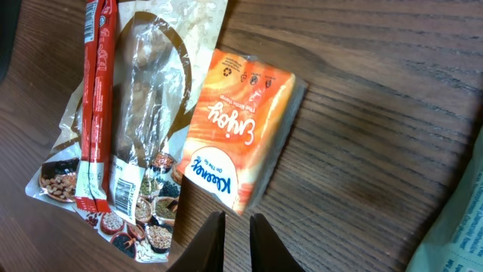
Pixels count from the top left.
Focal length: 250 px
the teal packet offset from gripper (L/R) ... right 3 inches
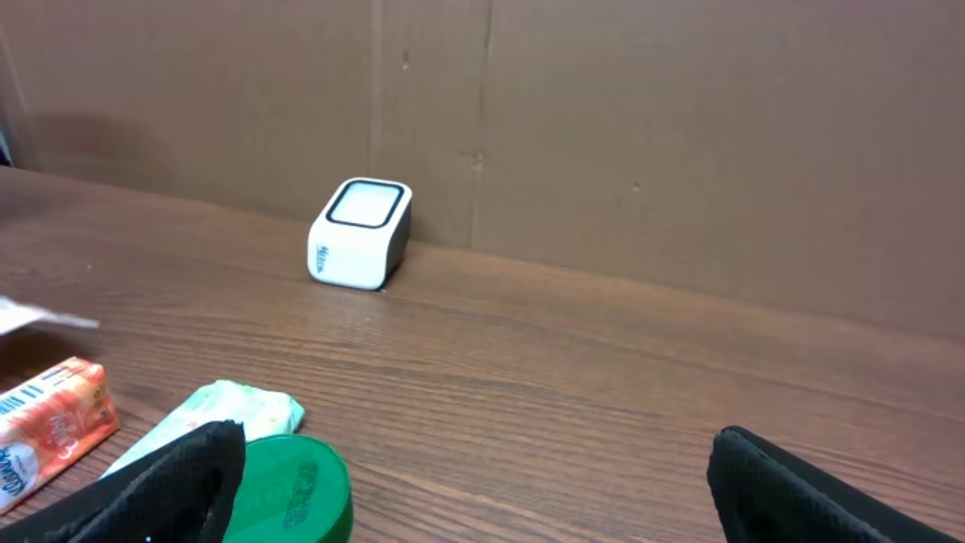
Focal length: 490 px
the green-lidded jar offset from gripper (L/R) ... left 3 inches
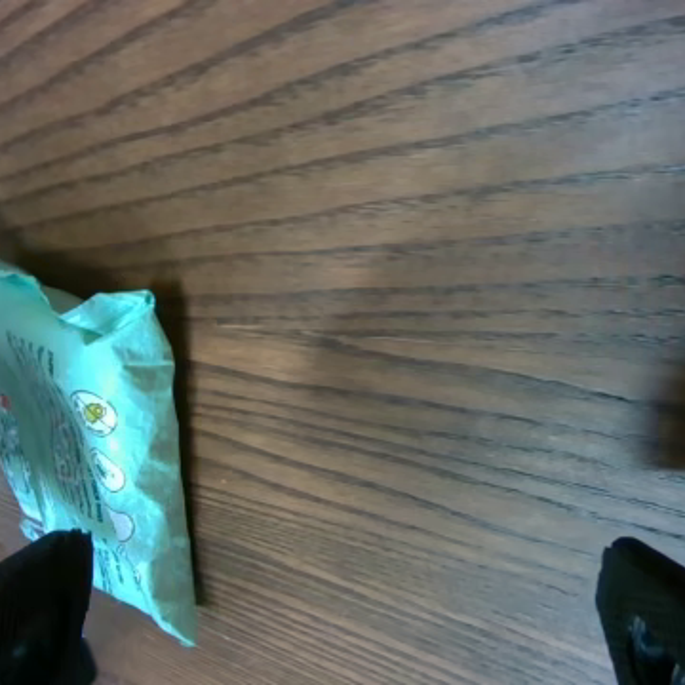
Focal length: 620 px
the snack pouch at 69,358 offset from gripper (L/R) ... left 3 inches
